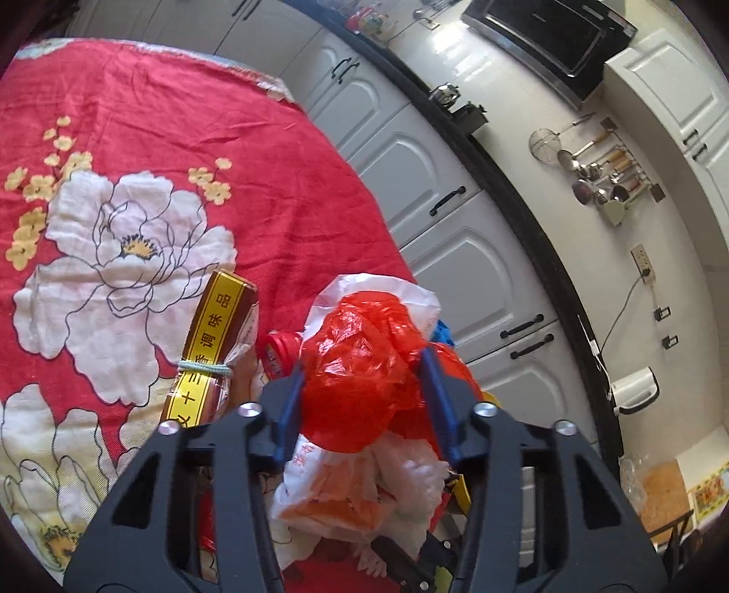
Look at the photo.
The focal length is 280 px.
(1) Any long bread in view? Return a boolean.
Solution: false
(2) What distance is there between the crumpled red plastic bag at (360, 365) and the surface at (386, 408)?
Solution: about 1.8 centimetres
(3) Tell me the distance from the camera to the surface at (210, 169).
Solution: about 21.7 centimetres
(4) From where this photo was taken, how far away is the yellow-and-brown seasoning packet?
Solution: about 13.0 centimetres
